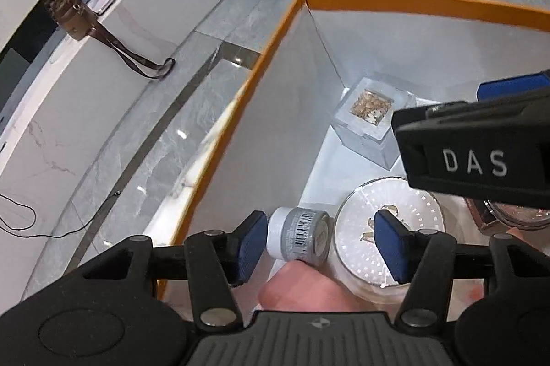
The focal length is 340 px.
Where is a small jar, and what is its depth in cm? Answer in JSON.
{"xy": [300, 234], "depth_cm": 20.7}
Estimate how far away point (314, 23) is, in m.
0.230
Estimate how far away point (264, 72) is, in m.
0.194
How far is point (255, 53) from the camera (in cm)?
97.8
